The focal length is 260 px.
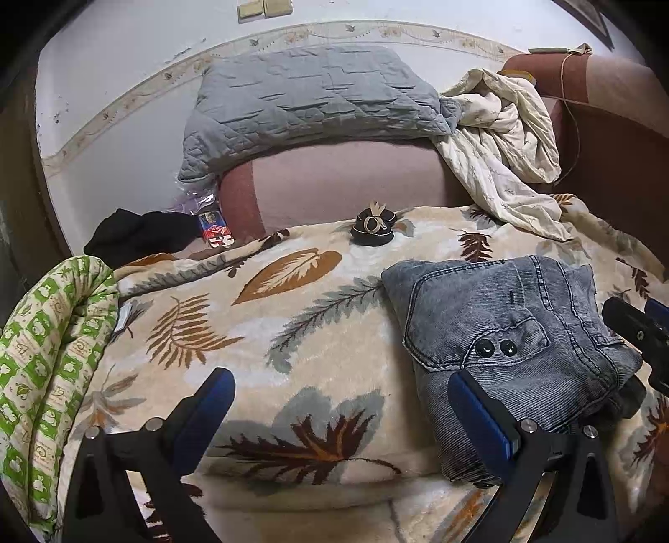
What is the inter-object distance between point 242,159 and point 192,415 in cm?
56.0

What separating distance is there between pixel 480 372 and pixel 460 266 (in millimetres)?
115

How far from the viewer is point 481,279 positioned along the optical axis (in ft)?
0.64

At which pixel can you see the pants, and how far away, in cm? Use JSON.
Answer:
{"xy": [514, 347], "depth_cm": 15.2}

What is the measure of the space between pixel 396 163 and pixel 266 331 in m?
0.44

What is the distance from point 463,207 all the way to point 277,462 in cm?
54.4

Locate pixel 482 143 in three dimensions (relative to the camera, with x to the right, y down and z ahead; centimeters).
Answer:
(34.5, -35.9, 46.6)

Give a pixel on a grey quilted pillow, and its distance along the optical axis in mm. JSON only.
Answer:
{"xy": [310, 100], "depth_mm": 412}

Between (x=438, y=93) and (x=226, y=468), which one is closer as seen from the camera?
(x=226, y=468)

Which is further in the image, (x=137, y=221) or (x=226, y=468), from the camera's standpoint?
(x=137, y=221)

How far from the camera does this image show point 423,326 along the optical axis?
0.20 meters

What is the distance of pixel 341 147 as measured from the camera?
0.49m

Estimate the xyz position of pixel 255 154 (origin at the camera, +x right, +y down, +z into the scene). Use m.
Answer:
(-0.183, -0.309, 0.488)

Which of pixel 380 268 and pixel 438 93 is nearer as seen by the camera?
pixel 380 268

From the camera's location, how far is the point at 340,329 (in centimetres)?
27.6

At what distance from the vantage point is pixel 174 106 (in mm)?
518

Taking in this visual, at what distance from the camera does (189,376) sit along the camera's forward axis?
0.24 m

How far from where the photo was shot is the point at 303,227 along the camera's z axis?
19.14 inches

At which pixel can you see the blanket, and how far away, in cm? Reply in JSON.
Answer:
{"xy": [268, 326], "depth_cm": 29.2}

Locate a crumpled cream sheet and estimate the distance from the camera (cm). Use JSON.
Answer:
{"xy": [506, 146], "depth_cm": 45.1}

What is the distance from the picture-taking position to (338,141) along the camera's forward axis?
0.49 metres

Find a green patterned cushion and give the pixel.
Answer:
(46,359)
